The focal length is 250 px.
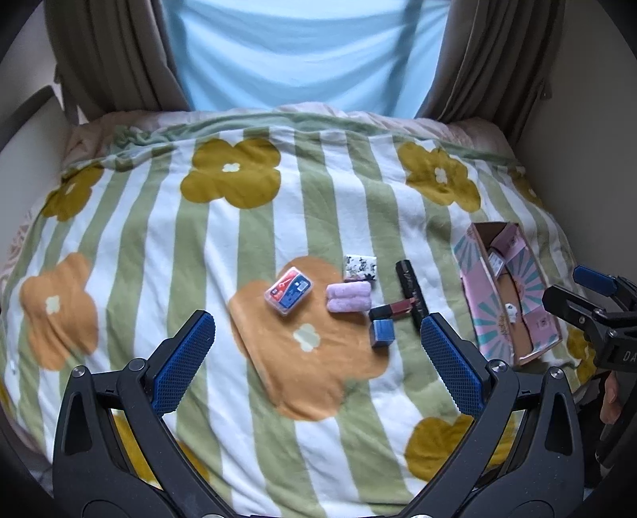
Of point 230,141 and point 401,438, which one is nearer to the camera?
point 401,438

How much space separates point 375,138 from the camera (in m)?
0.670

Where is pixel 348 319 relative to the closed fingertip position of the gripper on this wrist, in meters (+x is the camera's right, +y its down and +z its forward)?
(0.055, 0.098, 0.291)

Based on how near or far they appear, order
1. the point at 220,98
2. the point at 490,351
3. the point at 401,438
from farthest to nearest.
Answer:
the point at 220,98 > the point at 490,351 > the point at 401,438

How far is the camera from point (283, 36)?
26.72 inches

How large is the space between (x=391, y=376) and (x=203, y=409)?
12.42 inches

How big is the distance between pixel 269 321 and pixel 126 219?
410 mm

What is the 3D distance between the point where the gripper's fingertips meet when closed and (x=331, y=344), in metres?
0.294

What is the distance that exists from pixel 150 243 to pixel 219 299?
0.200 m

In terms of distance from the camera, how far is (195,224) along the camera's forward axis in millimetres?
455

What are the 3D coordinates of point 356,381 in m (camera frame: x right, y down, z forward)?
(0.063, 0.224, 0.355)

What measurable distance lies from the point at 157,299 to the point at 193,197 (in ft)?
0.782

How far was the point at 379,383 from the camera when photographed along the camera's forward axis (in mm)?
358

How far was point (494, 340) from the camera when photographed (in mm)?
358

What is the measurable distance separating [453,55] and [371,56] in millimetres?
350

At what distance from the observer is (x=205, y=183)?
0.515 meters

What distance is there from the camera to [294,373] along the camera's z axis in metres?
0.350

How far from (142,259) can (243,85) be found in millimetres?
803

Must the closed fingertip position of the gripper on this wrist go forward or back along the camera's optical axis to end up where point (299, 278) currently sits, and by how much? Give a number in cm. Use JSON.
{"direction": "forward", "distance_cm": 29.8}

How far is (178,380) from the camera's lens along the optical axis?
0.071 m

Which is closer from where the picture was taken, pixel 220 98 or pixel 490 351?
pixel 490 351

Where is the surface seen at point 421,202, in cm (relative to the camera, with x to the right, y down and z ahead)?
(24.2, -10.0, 53.9)

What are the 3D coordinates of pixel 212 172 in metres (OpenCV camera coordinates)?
(-0.258, -0.176, 0.542)

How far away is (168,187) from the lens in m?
0.507

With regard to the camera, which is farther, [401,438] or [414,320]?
[414,320]

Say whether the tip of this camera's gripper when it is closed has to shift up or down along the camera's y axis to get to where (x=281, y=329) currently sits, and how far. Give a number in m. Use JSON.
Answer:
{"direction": "down", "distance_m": 0.108}

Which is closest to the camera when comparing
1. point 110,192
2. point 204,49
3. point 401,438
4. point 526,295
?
point 401,438
